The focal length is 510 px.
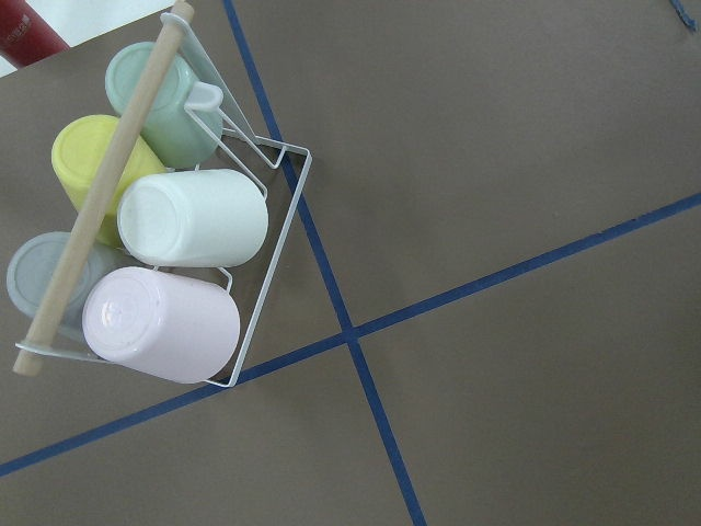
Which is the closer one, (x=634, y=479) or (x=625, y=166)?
(x=634, y=479)

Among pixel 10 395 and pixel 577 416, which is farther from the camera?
pixel 10 395

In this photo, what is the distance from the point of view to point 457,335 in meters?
0.439

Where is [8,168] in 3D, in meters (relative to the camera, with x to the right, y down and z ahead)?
(-0.358, -0.102, 0.529)

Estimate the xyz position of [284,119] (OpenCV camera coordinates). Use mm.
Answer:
(-66, -144, 504)

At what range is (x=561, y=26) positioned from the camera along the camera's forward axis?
19.34 inches

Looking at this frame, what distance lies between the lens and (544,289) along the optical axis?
1.440ft

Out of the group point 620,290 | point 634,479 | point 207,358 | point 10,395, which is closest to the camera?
point 207,358

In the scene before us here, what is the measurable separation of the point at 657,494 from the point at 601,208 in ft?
0.773

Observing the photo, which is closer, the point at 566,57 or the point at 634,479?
the point at 634,479

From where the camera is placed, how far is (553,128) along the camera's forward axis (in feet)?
1.541

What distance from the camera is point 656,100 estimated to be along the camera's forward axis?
464 millimetres

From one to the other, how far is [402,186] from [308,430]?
23.3cm

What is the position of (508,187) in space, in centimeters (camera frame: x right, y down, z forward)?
(14.3, -7.1, 46.2)

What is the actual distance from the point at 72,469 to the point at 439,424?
0.326m

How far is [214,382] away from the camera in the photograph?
447 mm

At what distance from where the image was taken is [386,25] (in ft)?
1.685

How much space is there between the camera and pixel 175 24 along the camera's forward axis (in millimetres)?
331

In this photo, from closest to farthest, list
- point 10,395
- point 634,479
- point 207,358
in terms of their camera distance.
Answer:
point 207,358, point 634,479, point 10,395

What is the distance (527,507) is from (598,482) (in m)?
0.059

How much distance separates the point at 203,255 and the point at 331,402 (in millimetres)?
178

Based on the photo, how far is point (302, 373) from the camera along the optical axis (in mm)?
447

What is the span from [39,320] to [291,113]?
0.303 m
